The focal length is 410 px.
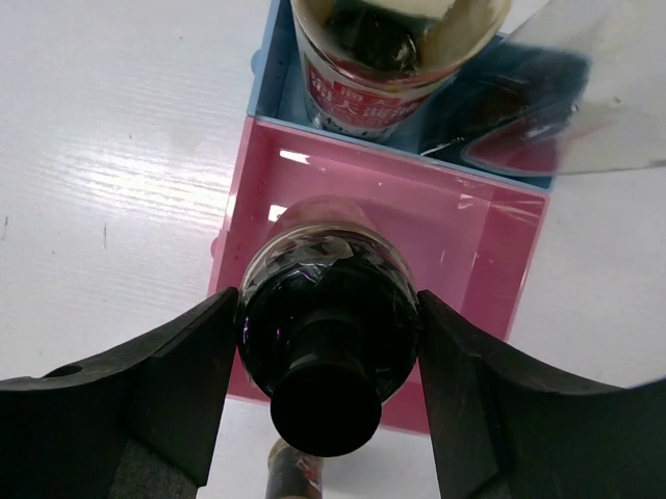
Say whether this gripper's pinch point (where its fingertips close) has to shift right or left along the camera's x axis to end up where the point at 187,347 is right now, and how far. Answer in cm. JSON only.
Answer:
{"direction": "left", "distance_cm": 3.2}

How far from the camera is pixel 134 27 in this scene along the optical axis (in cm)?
26.2

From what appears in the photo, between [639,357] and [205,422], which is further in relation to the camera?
[639,357]

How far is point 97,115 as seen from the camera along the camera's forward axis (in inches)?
10.47

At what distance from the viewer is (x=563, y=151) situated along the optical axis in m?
0.155

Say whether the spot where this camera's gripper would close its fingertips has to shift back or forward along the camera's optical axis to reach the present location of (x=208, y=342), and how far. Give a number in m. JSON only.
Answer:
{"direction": "back", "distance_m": 0.036}

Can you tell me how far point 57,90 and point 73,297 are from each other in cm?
13.8

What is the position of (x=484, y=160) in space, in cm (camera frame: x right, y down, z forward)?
(7.1, -4.3, 20.4)

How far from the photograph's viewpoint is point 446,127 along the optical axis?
24.3cm

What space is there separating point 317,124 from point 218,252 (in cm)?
8.8

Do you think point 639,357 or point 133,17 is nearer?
point 133,17

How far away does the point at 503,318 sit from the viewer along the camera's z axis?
0.773ft

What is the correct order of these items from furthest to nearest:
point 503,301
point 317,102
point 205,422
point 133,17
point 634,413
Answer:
1. point 133,17
2. point 503,301
3. point 317,102
4. point 205,422
5. point 634,413

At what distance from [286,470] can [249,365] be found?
7.05 inches

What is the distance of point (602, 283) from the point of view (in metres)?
0.305

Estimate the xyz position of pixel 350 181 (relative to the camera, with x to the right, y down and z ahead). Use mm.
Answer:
(5, -45, 281)

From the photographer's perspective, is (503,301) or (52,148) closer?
(503,301)

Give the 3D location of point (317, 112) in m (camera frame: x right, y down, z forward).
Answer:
(-0.012, -0.066, 0.200)

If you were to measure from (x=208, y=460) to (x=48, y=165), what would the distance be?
24.7 centimetres

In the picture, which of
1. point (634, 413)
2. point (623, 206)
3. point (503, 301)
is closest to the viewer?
point (634, 413)

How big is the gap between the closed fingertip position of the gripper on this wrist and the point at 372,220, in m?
0.144

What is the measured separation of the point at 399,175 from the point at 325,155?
0.052 metres

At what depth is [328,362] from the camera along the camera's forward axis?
8.7 cm

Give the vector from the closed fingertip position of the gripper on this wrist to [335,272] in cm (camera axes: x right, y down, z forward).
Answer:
(0.4, -1.2, -3.5)

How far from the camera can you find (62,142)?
0.266 m

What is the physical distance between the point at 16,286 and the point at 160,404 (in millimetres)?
264

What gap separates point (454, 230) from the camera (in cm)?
28.9
